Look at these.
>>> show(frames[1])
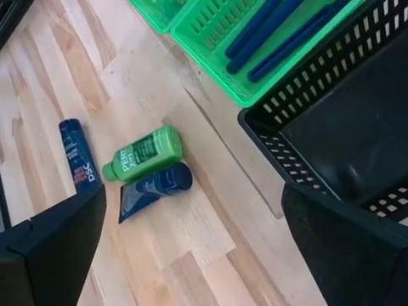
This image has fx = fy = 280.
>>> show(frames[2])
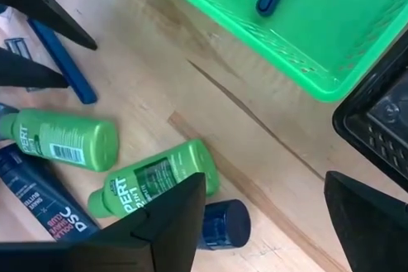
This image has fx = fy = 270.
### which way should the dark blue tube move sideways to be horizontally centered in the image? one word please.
Right

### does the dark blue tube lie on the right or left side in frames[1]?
Left

